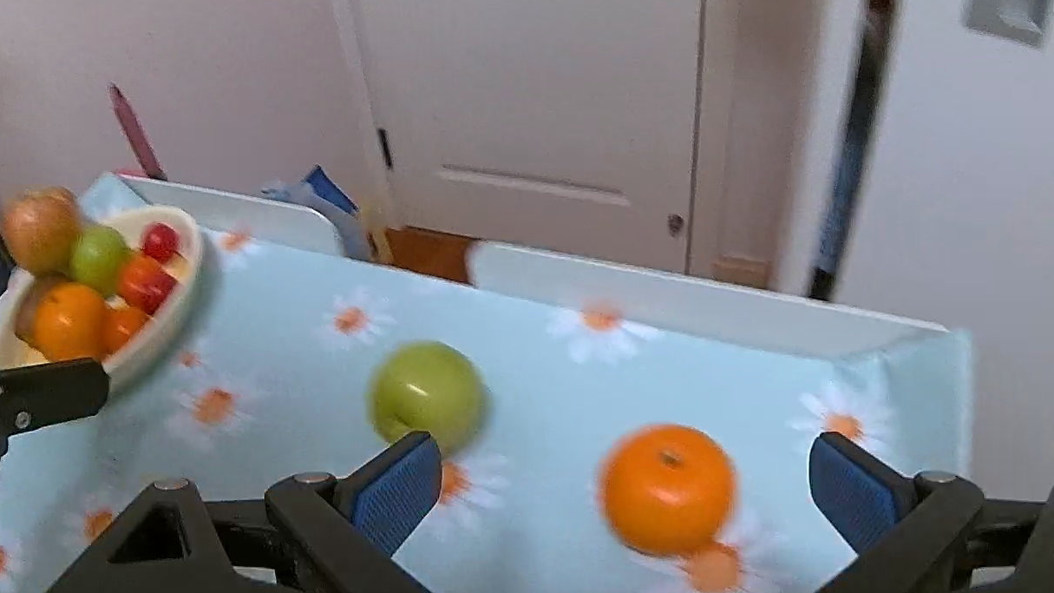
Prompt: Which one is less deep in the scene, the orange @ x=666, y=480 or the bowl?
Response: the orange

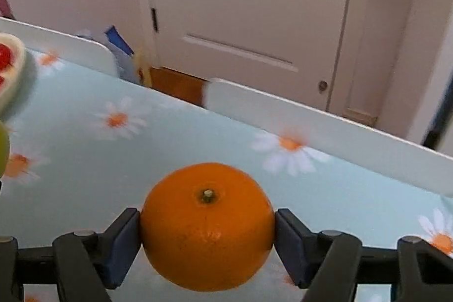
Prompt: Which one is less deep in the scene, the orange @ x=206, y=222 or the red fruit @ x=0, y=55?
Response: the orange

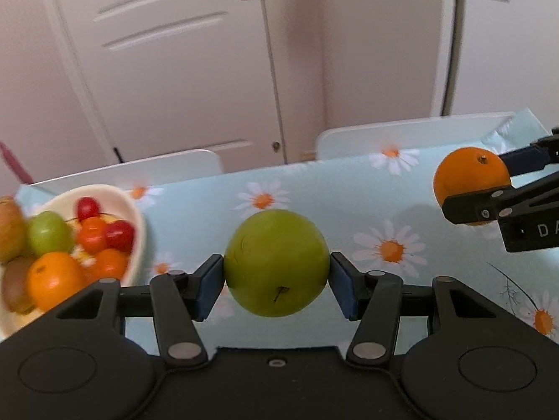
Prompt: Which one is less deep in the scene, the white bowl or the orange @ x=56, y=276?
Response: the orange

